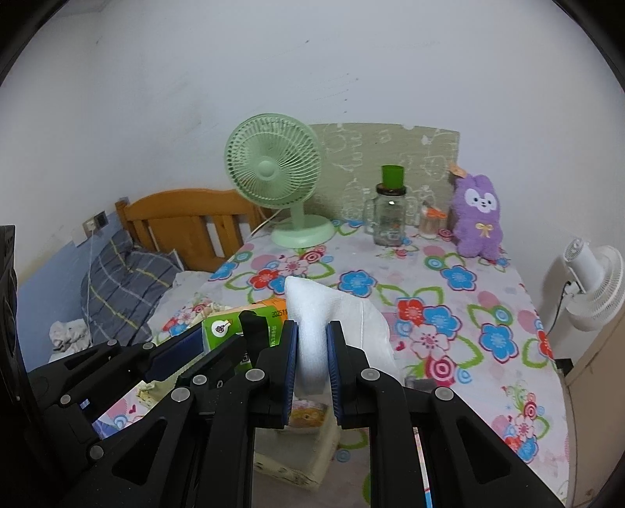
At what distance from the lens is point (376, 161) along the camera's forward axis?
58.7 centimetres

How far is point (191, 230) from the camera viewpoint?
2.946 feet

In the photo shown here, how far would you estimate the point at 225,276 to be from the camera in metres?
0.522

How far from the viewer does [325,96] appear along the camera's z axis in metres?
0.521

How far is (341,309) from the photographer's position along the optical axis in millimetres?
143

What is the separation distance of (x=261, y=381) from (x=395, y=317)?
340mm

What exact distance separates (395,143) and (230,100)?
511 mm

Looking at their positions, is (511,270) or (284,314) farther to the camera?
(511,270)

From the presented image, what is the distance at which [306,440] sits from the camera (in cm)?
22.0

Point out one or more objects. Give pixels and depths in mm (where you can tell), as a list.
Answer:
- white fan (594, 281)
- box (313, 461): 135 mm
- purple plush rabbit (479, 217): 454 mm
- green desk fan (277, 176): 456 mm

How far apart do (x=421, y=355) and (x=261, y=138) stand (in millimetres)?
471

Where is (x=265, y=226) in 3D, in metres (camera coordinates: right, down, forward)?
(-0.137, -0.129, 0.725)

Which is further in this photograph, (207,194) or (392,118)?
(207,194)

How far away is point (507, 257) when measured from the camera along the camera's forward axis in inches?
18.47

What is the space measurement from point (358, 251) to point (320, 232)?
11.6 cm

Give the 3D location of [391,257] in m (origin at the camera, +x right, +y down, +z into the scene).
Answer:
(0.183, -0.024, 0.519)

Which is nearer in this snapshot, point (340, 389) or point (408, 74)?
point (340, 389)

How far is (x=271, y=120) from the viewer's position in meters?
0.401
